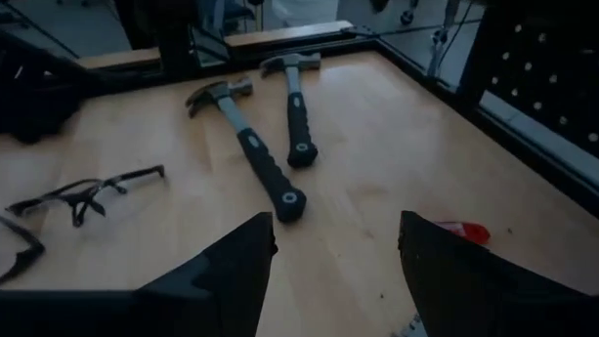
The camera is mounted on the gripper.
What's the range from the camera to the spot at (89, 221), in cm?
~31.9 centimeters

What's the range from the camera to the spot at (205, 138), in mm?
~418 millimeters

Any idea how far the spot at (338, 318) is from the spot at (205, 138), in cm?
~28.1 centimeters

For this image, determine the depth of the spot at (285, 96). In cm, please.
~49.4 centimeters

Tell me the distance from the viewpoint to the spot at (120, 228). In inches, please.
~12.2 inches

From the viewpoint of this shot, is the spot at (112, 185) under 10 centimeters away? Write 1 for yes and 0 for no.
0

